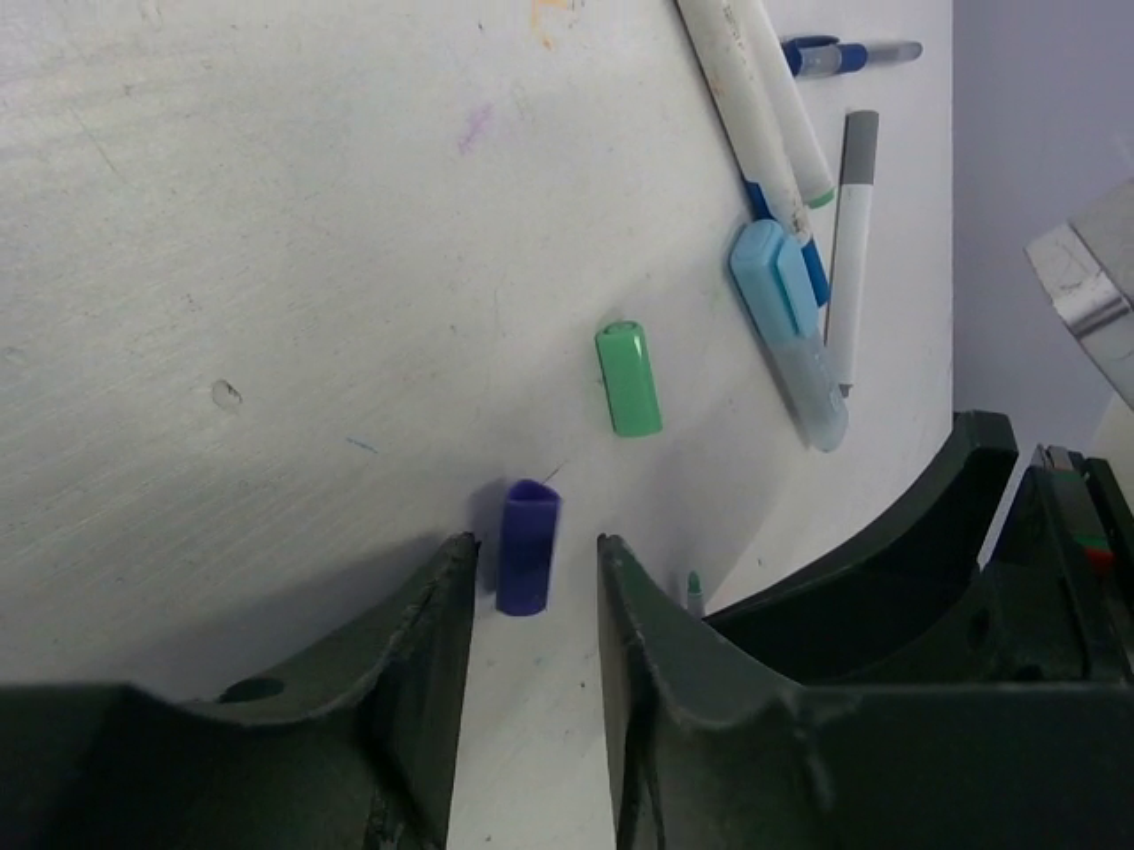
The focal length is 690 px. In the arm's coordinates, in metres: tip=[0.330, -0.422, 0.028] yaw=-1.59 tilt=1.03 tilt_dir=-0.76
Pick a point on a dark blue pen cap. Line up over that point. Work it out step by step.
Dark blue pen cap: pixel (527, 546)
Spot straight below the gripper: (520, 538)
Offset right in the image ≈ 0.003 m
Offset up in the image ≈ -0.003 m
Image right, in the arm's axes = (cos(yaw), sin(yaw)) = (cos(-1.59), sin(-1.59)) = (-0.019, -1.000)
Image up, in the arm's axes = (-sin(yaw), cos(yaw)) = (1.000, -0.019)
Move = offset right × image right + offset up × image up = 0.003 × (-0.019, -1.000) + (-0.003) × (1.000, -0.019) = (-0.003, -0.003) m
Goal = tip + move = (0.330, -0.422) + (-0.003, -0.003) = (0.327, -0.425) m
Distance to move = √((-0.003)² + (-0.003)²) = 0.004 m
Lined up to begin with (within 0.02 m)? 0.004 < 0.02, so yes
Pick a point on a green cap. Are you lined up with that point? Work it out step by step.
Green cap: pixel (628, 378)
Spot straight below the gripper: (520, 538)
Offset right in the image ≈ 0.045 m
Offset up in the image ≈ 0.032 m
Image right, in the arm's axes = (cos(yaw), sin(yaw)) = (cos(-1.59), sin(-1.59)) = (-0.019, -1.000)
Image up, in the arm's axes = (-sin(yaw), cos(yaw)) = (1.000, -0.019)
Move = offset right × image right + offset up × image up = 0.045 × (-0.019, -1.000) + 0.032 × (1.000, -0.019) = (0.031, -0.046) m
Goal = tip + move = (0.330, -0.422) + (0.031, -0.046) = (0.361, -0.468) m
Distance to move = √(0.031² + (-0.046)²) = 0.055 m
Lined up (within 0.02 m)? 0.055 ≥ 0.02, so no
